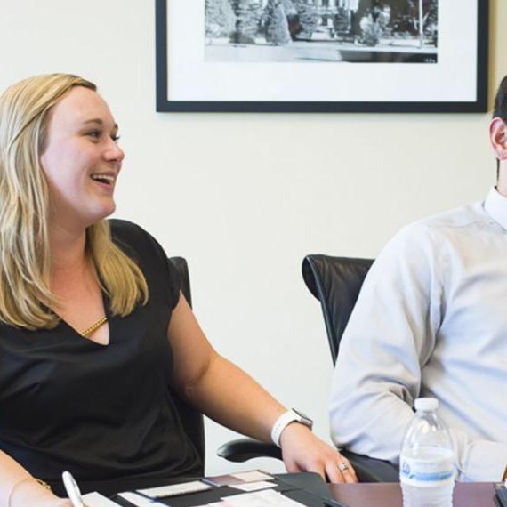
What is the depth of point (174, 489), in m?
2.89
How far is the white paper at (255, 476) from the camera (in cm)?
295.4
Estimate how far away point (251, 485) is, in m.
2.90
